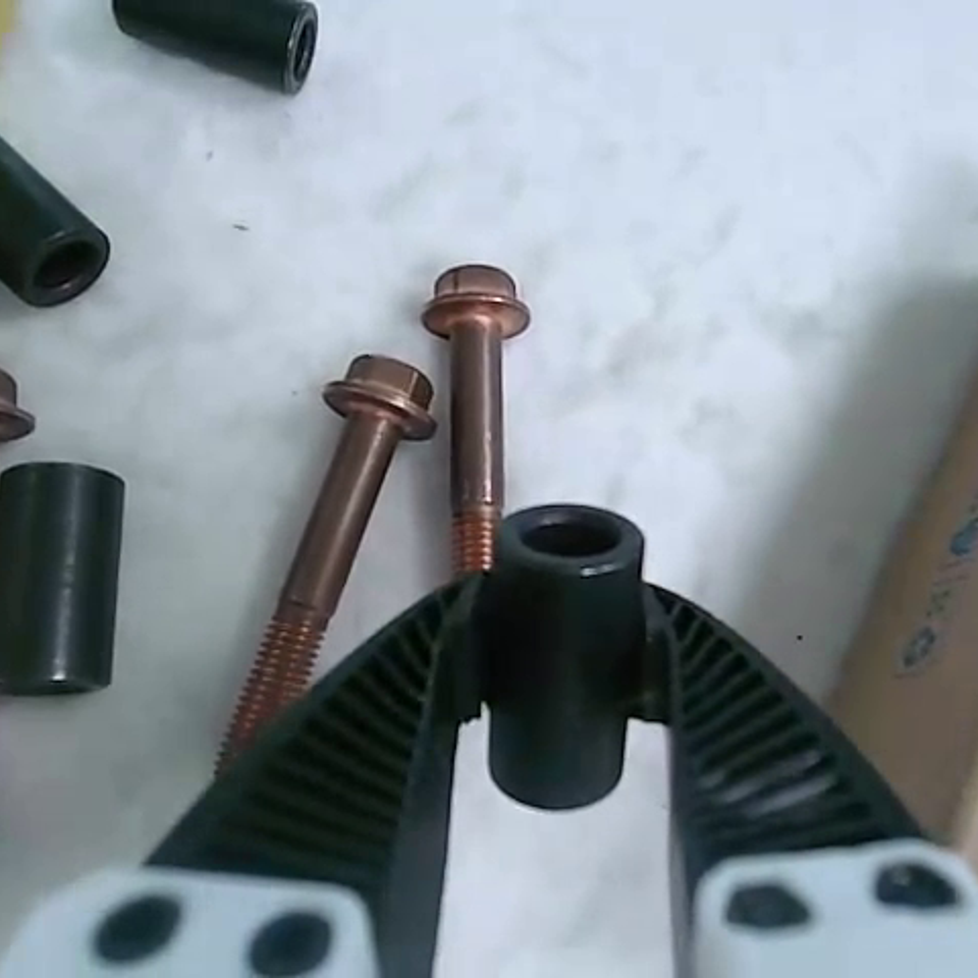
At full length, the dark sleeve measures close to 0.04 metres.
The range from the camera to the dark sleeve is 0.12 metres.
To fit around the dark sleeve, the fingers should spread 0.02 metres.
